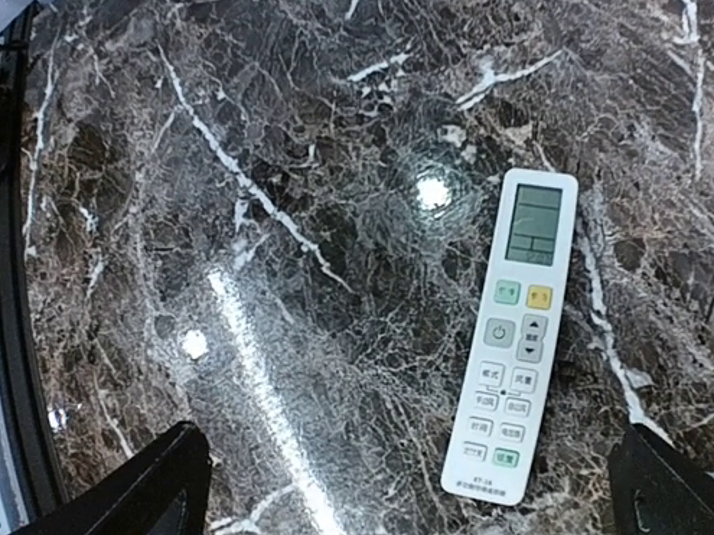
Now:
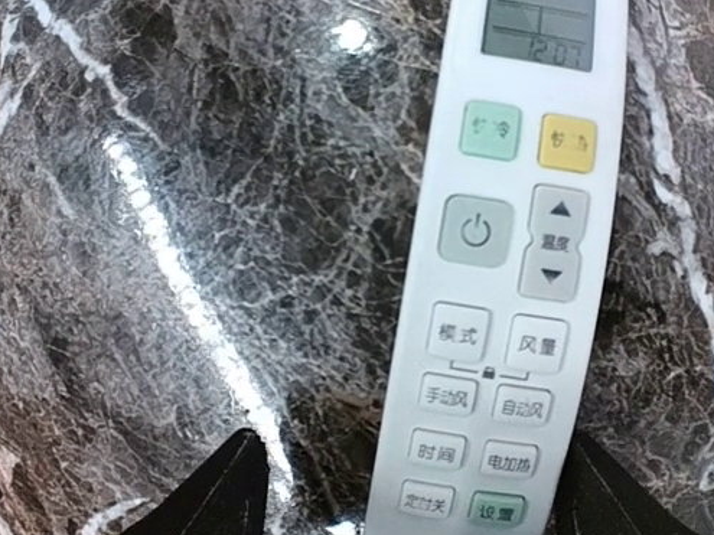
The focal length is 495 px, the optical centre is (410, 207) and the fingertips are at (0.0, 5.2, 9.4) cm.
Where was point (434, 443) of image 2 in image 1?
[478, 422]
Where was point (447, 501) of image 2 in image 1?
[483, 451]
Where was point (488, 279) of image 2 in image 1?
[503, 352]
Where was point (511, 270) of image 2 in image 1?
[513, 349]
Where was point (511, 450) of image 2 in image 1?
[512, 428]
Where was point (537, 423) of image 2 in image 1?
[523, 414]
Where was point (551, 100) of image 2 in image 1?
[533, 279]
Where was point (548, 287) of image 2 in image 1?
[528, 356]
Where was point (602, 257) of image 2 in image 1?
[553, 344]
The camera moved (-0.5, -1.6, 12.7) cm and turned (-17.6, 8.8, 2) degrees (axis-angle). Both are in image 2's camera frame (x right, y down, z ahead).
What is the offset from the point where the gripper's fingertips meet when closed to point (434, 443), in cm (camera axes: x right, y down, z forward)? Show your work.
Same point in image 1: (478, 422)
Lens distortion: too large to triangulate
Depth ≈ 8.3 cm
Right of the camera ≈ 0.4 cm
Down from the camera ≈ 4.3 cm
Offset = (right, down, depth) - fingertips = (0.4, 4.3, 8.3) - (0.0, 5.2, 9.4) = (0.4, -0.9, -1.1) cm
Is that point where the fingertips would close? maybe
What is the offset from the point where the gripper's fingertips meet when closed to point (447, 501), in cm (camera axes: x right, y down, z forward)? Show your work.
Same point in image 1: (483, 451)
Lens distortion: significant, but it mostly cancels in the depth
Corrected for the turn = (483, 451) rotated by (17.6, -8.8, -2) degrees = (408, 279)
Shift in y = 279 - 501 = -222 px
Pixels from centre = 279 - 207 = 72 px
Depth = (focal length × move down - pixels from centre × move ahead) / shift = (495 × (-1.6) - 72 × 12.7) / (-222) = (-792 - 914.4) / (-222) = -1706.4 / (-222) = 7.7 cm
Right of the camera ≈ 0.7 cm
Down from the camera ≈ 5.2 cm
Offset = (right, down, depth) - fingertips = (0.7, 5.2, 7.7) - (0.0, 5.2, 9.4) = (0.7, 0.0, -1.7) cm
Is that point where the fingertips would close? yes
